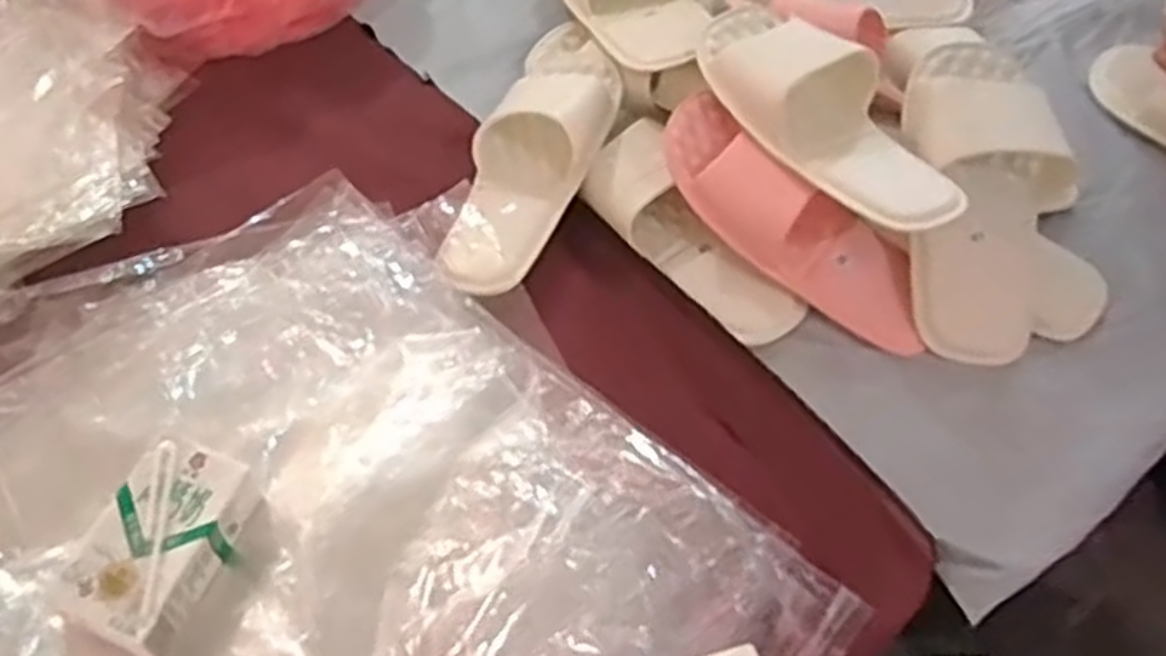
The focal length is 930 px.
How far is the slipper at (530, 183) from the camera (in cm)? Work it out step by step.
Edge pixels: (593, 41), (459, 288)
Actual span parallel to the image plane ≈ 22.0 cm
Span in the image = √((593 - 459)² + (288 - 41)²) = 281 px
Distance = focal length × actual span / span in the image = 930 × 22.0 / 281 = 72.8 cm
